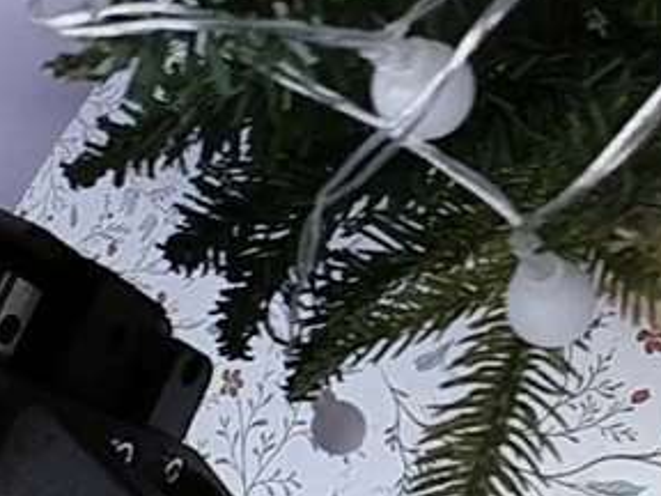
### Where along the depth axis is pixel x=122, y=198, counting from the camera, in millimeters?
616 millimeters

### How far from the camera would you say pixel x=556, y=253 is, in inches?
4.7 inches

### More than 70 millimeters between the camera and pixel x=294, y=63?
yep

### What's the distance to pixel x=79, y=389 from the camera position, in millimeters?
157 millimeters

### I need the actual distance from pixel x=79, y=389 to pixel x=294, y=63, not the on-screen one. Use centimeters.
8.5 centimeters

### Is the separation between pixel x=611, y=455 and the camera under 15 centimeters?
nope

